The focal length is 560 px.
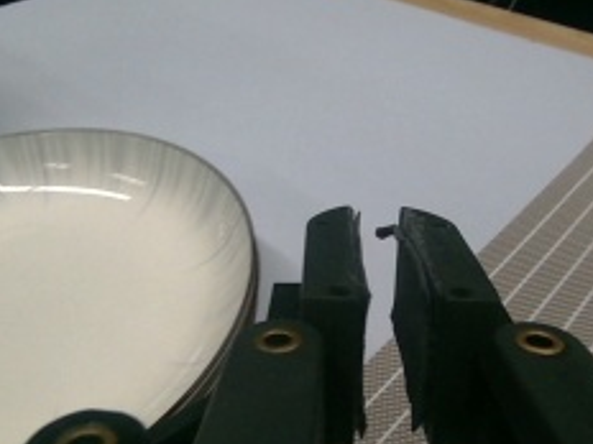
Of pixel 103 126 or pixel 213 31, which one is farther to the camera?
pixel 213 31

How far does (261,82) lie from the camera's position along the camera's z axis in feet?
1.288

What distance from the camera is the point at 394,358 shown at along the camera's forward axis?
0.212 meters

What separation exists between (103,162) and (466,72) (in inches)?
10.31

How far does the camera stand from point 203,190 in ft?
0.781

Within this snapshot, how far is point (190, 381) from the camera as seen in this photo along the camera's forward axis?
0.650 ft

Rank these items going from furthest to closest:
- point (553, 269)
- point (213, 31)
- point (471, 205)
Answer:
point (213, 31) > point (471, 205) > point (553, 269)

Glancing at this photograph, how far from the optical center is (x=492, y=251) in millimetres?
254

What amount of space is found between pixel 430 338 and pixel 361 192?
223mm

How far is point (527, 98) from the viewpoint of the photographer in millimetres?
364

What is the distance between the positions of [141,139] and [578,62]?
32.4 cm

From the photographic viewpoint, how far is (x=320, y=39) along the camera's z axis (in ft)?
1.471

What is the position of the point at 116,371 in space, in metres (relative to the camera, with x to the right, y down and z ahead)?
(-0.067, 0.056, 0.211)

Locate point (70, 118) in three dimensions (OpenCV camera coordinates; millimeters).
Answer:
(-143, -65, 364)

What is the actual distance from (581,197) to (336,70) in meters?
0.198

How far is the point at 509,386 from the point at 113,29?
48.1 centimetres

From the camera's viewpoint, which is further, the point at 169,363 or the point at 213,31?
the point at 213,31

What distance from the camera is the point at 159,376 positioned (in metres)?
0.206

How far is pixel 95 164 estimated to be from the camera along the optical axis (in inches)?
10.32

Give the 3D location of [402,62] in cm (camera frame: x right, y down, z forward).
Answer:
(7.9, -11.8, 41.1)

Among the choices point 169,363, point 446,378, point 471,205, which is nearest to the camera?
point 446,378

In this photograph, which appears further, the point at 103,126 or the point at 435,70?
the point at 435,70

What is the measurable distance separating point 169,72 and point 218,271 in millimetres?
236
